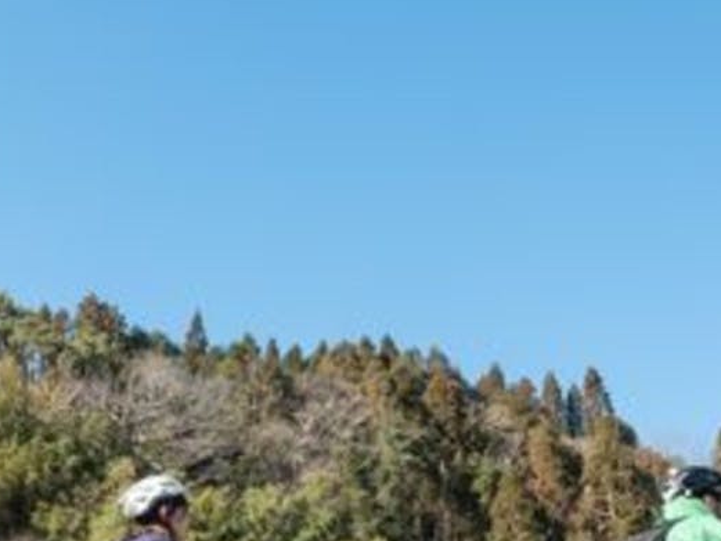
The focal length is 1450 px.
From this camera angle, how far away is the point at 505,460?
62251 mm

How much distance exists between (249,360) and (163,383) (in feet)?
72.6

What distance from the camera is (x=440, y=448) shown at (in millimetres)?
60350

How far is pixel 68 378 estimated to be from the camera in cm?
5286

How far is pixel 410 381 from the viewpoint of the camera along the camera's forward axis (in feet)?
221

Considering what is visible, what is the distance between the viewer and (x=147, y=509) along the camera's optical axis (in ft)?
17.7

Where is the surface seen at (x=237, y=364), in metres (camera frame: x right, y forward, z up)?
(-6.36, 74.80, -4.88)

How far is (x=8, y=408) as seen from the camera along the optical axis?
45.5m

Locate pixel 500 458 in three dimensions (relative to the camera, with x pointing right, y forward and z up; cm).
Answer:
(588, 6308, -809)

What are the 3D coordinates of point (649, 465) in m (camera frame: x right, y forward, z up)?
(10.94, 57.42, -7.55)

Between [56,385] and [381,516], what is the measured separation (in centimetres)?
1296

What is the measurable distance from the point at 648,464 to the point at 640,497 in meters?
3.75

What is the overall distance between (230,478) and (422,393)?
16232 mm

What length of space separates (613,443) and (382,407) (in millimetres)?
10136

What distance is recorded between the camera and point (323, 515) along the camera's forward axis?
42374 mm

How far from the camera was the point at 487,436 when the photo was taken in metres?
64.4

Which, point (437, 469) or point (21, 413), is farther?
point (437, 469)

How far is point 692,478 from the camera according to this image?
247 inches

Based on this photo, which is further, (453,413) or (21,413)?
(453,413)

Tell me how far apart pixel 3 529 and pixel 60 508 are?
1.76 meters
